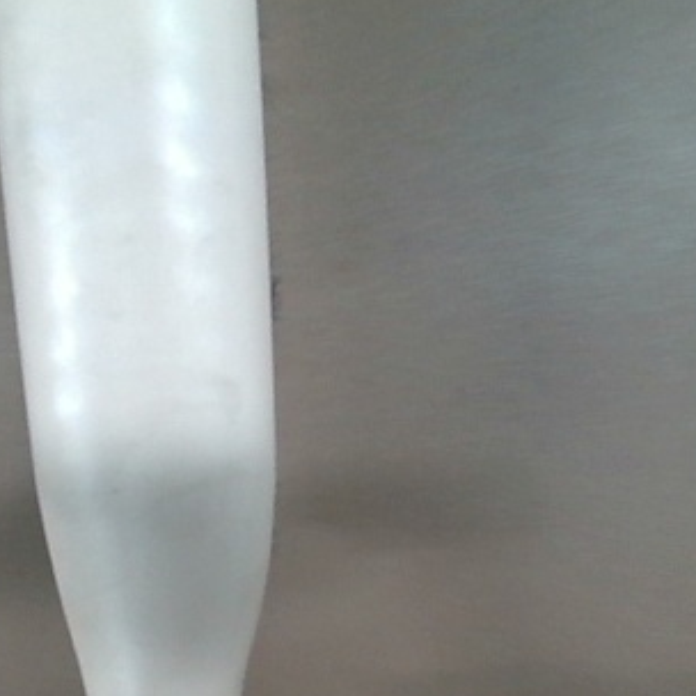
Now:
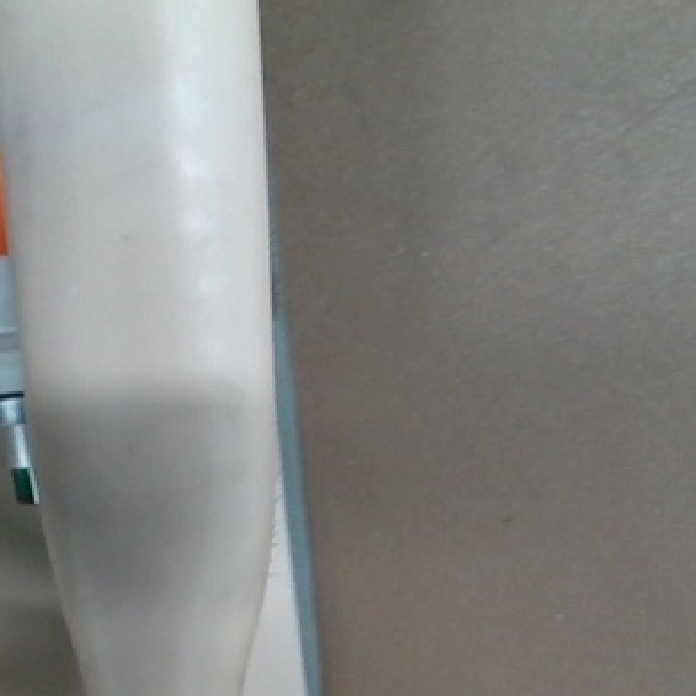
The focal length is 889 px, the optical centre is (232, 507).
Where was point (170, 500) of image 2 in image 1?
moved
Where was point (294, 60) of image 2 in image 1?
out of view
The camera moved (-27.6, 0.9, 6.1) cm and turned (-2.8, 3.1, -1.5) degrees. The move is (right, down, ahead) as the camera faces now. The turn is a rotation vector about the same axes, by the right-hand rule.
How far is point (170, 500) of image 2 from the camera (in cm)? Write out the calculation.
Same point in image 1: it moved, so can't triangulate
Depth ≈ 13.2 cm
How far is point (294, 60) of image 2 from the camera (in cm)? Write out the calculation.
Same point in image 1: out of view, so can't triangulate
Depth ≈ 18.1 cm
